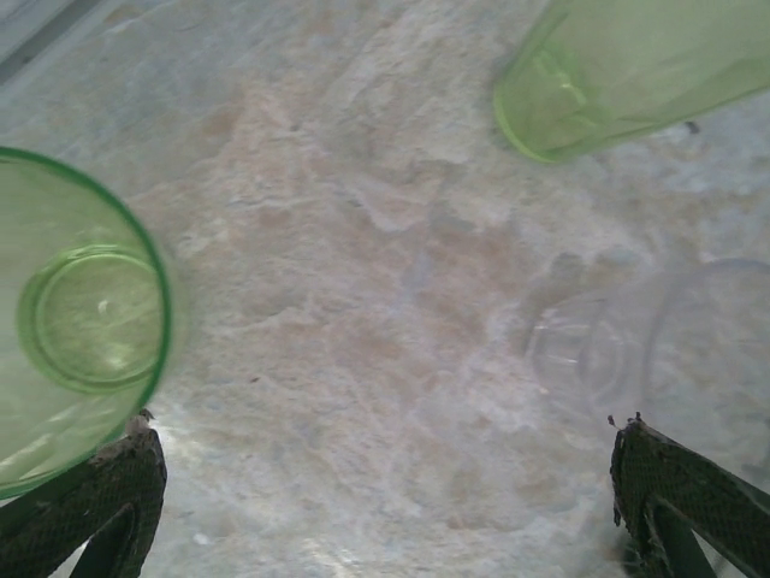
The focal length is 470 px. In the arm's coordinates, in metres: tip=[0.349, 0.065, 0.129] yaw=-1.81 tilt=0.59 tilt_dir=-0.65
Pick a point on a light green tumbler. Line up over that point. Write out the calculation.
Light green tumbler: at (605, 72)
Where the gripper would land: (318, 379)
Offset right in the picture: about 0.088 m
Offset up in the picture: about 0.110 m
Picture right, in the arm's axes = (cos(yaw), sin(yaw)) = (cos(-1.81), sin(-1.81)) = (-0.237, -0.972)
Picture up, in the arm's axes = (-sin(yaw), cos(yaw)) = (0.972, -0.237)
Move = offset right * picture right + offset up * picture up = 0.088 * (-0.237, -0.972) + 0.110 * (0.972, -0.237) = (0.086, -0.112) m
New position = tip + move = (0.349, 0.065) + (0.086, -0.112) = (0.435, -0.047) m
Length of the move = sqrt(0.086^2 + (-0.112)^2) = 0.141 m
Lined up to begin with (within 0.02 m)? 0.141 >= 0.02, so no
